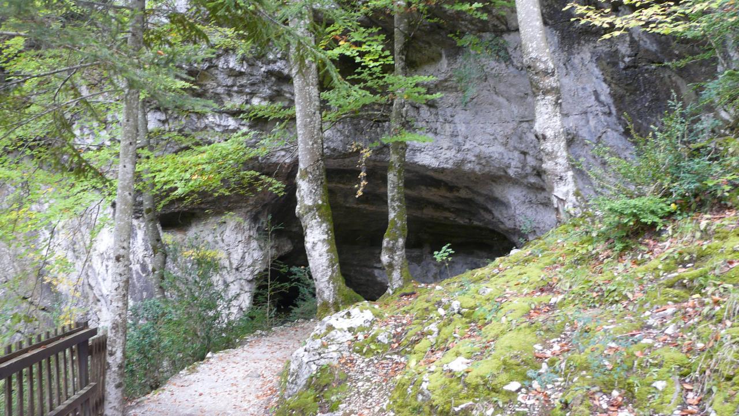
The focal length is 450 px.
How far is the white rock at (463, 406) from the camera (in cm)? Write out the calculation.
Endpoints: (452, 410), (474, 402)
Real size ~ 16.2 cm
Apparent size = sqrt((474 - 452)**2 + (410 - 402)**2) = 23 px
Distance = focal length * real size / apparent size = 450 * 16.2 / 23 = 317.0 cm
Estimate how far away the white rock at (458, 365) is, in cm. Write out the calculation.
Endpoints: (443, 367), (470, 360)
Real size ~ 23.1 cm
Apparent size = sqrt((470 - 443)**2 + (367 - 360)**2) = 28 px
Distance = focal length * real size / apparent size = 450 * 23.1 / 28 = 371.2 cm
